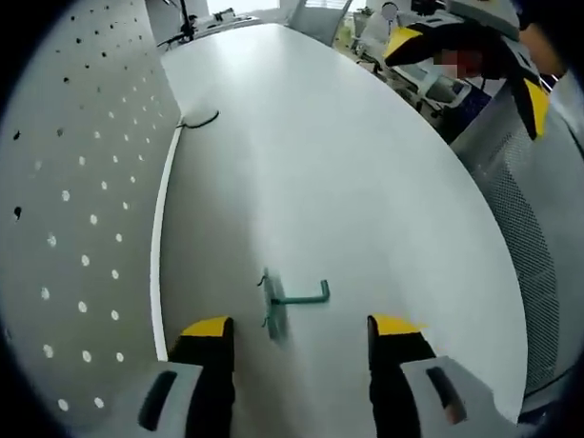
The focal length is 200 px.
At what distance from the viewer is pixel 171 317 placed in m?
0.12

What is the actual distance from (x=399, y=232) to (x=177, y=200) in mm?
201

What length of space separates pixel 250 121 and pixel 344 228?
174 mm

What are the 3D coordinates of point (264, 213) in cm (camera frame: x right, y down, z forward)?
(-2.2, -0.4, 16.0)

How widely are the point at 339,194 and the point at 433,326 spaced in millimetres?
135

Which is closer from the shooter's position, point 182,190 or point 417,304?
point 417,304

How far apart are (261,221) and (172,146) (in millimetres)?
165

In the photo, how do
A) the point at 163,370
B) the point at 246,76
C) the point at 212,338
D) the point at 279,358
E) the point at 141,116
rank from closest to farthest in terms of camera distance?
the point at 163,370 < the point at 212,338 < the point at 279,358 < the point at 141,116 < the point at 246,76

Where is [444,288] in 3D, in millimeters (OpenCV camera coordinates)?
(123, 56, 121)

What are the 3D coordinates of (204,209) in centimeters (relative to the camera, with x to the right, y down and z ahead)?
(-7.6, -0.8, 16.5)

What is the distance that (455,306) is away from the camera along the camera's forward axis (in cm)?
11.3

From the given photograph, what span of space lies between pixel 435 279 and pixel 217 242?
177mm

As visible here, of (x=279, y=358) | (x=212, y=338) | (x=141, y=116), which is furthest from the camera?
(x=141, y=116)

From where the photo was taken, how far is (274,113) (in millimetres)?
231

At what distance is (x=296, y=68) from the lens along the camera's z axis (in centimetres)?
32.3

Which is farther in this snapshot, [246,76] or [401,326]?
[246,76]

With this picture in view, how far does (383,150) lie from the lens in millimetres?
193

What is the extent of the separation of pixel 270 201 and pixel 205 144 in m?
0.12

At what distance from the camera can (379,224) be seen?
0.498 feet

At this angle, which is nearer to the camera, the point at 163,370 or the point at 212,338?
the point at 163,370

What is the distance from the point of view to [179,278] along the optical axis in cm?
13.5

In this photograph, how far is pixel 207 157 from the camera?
0.648 feet

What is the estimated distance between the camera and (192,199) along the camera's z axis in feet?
0.56
